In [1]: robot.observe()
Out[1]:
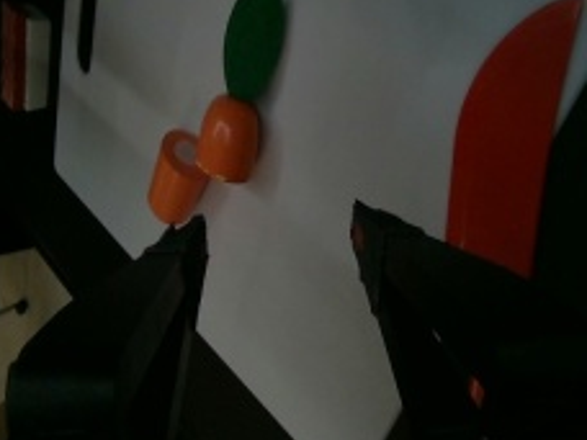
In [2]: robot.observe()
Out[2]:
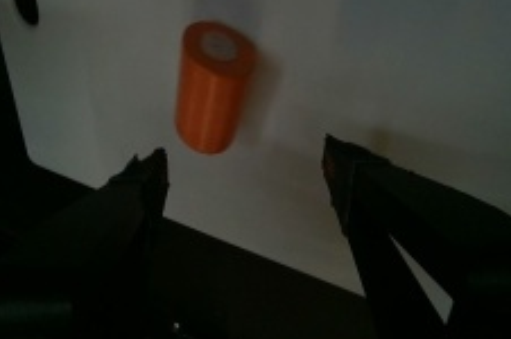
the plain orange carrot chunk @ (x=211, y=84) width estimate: 3cm
